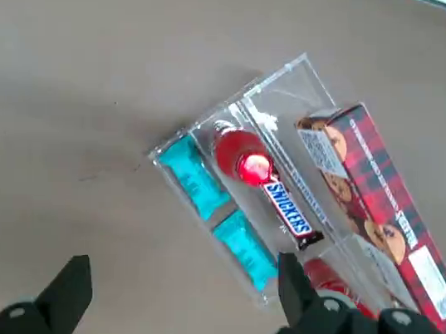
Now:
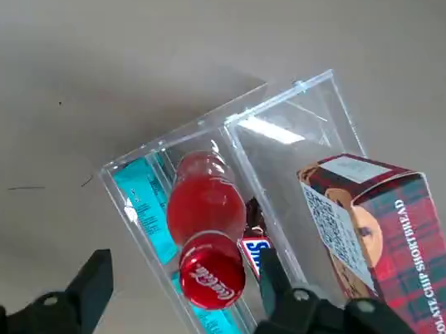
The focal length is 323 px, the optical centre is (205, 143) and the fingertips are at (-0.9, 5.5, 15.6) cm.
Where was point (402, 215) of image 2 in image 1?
[354, 129]
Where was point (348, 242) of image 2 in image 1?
[329, 154]
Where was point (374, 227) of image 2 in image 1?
[339, 136]
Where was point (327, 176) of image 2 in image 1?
[311, 119]
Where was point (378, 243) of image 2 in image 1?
[343, 146]
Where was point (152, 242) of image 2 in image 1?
[195, 202]
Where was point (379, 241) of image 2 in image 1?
[344, 145]
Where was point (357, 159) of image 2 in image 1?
[328, 106]
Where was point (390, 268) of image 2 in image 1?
[353, 159]
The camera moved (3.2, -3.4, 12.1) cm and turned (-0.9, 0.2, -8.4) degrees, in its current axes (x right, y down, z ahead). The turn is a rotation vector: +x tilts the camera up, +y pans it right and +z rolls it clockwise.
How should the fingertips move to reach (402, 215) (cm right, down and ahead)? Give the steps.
Same point in image 1: (354, 129)
Lens distortion: small
With the camera's turn undone = (354, 129) rotated by (0.9, -0.2, 8.4) degrees = (353, 146)
Parallax in y = 146 - 215 = -69 px
Pixels from centre = 146 - 143 = 3 px
Depth = (focal length * move down - pixels from centre * move ahead) / parallax = (323 * (-3.4) - 3 * 12.1) / (-69) = (-1098.2 - 36.3) / (-69) = -1134.5 / (-69) = 16.4 cm
Right of the camera = (x - centre x) * depth / focal length = (402 - 205) * 16.4 / 323 = 10.0 cm
Down from the camera = (y - centre y) * depth / focal length = (215 - 143) * 16.4 / 323 = 3.7 cm
From the fingertips = (right, down, depth) - fingertips = (10.0, 3.7, 16.4) - (-0.9, 5.5, 15.6) = (10.9, -1.8, 0.8) cm
Between the fingers? no
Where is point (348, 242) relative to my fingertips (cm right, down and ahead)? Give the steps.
Same point in image 1: (329, 154)
Lens distortion: small
With the camera's turn undone = (329, 154) rotated by (0.9, -0.2, 8.4) degrees = (325, 167)
Parallax in y = 167 - 242 = -75 px
Pixels from centre = 167 - 143 = 24 px
Depth = (focal length * move down - pixels from centre * move ahead) / parallax = (323 * (-3.4) - 24 * 12.1) / (-75) = (-1098.2 - 290.4) / (-75) = -1388.6 / (-75) = 18.5 cm
Right of the camera = (x - centre x) * depth / focal length = (348 - 205) * 18.5 / 323 = 8.2 cm
Down from the camera = (y - centre y) * depth / focal length = (242 - 143) * 18.5 / 323 = 5.7 cm
From the fingertips = (right, down, depth) - fingertips = (8.2, 5.7, 18.5) - (-0.9, 5.5, 15.6) = (9.1, 0.2, 2.9) cm
Between the fingers? no
